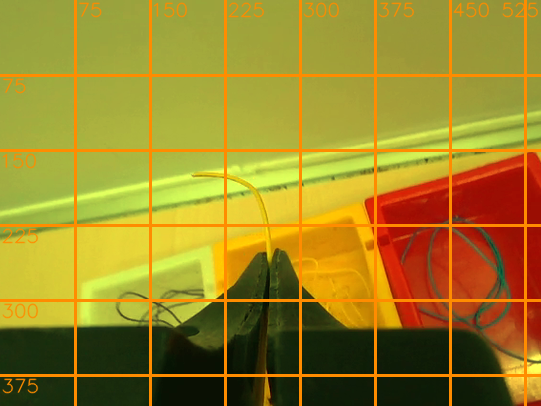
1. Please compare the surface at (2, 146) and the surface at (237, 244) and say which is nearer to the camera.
the surface at (237, 244)
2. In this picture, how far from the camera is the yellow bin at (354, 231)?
28.1 centimeters
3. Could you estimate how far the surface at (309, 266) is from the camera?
32.6 centimeters
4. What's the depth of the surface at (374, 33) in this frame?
25.9 centimeters
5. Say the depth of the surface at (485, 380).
3.0 centimeters
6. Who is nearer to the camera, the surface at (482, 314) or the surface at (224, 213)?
the surface at (482, 314)
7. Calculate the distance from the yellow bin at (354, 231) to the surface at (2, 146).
33.9 centimeters
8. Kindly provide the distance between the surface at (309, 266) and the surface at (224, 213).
11.5 centimeters
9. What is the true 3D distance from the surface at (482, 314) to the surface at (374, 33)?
22.2 centimeters
